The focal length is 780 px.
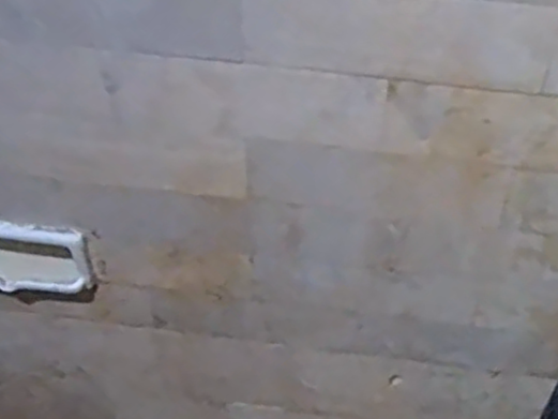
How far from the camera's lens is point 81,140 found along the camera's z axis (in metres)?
0.92

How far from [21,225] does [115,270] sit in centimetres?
13.3

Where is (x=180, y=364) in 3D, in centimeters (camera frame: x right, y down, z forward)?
(-15.6, 24.7, 125.7)

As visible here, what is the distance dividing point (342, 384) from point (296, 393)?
86 millimetres

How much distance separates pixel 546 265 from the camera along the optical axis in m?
0.94

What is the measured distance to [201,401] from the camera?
1.32m

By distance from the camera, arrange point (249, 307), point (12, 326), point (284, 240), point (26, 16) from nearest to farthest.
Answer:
point (26, 16)
point (284, 240)
point (249, 307)
point (12, 326)

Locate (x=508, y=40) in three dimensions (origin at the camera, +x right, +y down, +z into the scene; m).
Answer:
(0.219, -0.162, 0.736)

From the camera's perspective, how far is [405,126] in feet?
2.74

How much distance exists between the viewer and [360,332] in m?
1.10

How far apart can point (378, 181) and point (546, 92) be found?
0.21 meters

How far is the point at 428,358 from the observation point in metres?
1.12

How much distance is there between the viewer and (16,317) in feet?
3.98

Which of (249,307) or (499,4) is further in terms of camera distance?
(249,307)

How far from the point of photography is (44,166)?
96.3 cm

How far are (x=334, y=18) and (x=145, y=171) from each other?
1.065ft

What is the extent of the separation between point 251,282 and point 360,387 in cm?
29.2

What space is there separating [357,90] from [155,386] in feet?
2.34

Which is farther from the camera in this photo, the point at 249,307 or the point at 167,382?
the point at 167,382

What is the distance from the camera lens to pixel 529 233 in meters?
0.90

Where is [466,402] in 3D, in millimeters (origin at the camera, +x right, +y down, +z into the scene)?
(289, 297, 1193)

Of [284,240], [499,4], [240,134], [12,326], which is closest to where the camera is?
[499,4]

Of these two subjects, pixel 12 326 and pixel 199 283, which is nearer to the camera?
pixel 199 283
